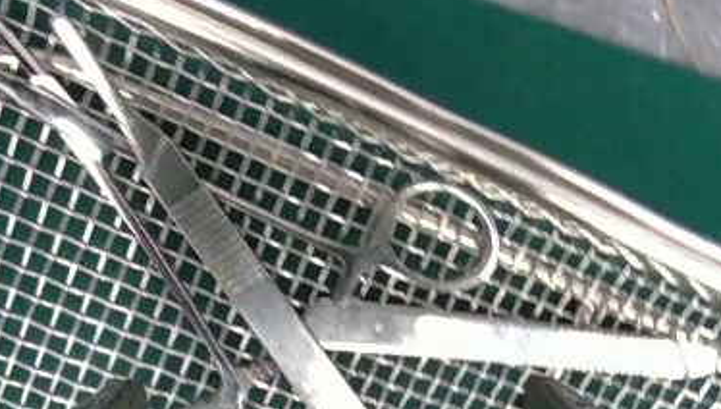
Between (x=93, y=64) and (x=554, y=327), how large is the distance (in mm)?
117

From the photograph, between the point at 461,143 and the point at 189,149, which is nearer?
the point at 461,143

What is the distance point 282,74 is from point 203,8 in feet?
0.04

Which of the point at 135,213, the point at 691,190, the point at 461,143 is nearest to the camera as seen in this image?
the point at 461,143

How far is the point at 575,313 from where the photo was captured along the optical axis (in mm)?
197

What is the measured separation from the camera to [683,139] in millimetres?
201

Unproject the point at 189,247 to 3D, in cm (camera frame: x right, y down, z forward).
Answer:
(-3.8, 1.0, 18.2)

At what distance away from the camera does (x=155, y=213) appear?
0.18m

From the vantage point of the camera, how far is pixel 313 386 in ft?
0.61

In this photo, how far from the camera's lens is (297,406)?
19.2cm

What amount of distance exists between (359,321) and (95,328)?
2.30 inches

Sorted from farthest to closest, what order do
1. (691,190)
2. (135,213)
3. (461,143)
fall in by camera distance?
(691,190)
(135,213)
(461,143)

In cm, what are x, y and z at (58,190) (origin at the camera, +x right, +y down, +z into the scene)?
(-6.4, -0.3, 17.7)

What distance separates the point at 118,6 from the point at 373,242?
0.09 metres

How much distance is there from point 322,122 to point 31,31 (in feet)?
0.20

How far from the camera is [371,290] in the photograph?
0.620ft

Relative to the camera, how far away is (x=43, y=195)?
0.18m

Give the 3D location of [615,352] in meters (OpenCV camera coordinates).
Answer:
(0.061, 0.035, 0.197)

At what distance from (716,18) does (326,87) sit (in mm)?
121

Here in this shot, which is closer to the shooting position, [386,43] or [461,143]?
[461,143]

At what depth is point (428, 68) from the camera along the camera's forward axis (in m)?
0.19

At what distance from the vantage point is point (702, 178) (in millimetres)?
203
